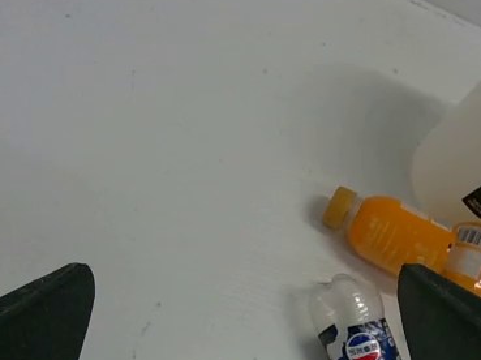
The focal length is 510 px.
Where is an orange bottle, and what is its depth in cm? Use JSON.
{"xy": [393, 236], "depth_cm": 45.1}
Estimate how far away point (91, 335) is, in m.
0.39
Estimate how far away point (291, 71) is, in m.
0.57
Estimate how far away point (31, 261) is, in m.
0.40
